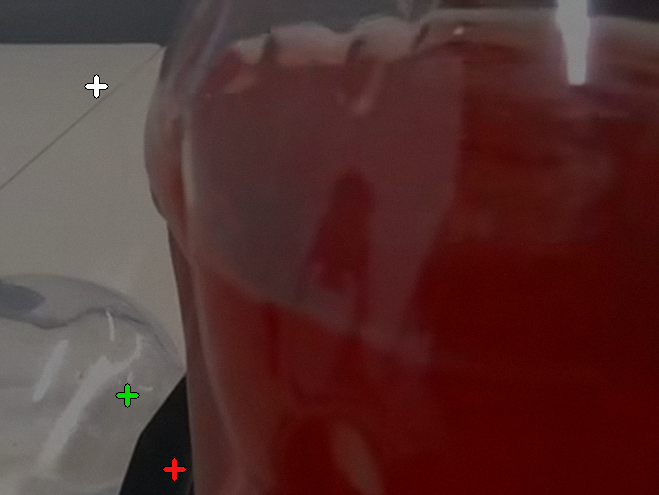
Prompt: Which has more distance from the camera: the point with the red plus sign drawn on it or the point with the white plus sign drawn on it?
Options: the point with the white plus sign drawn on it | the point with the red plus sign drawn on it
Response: the point with the white plus sign drawn on it

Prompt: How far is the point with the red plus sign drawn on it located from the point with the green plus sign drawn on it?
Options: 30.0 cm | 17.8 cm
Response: 17.8 cm

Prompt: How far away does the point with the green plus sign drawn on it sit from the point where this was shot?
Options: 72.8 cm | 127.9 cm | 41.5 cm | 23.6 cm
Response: 23.6 cm

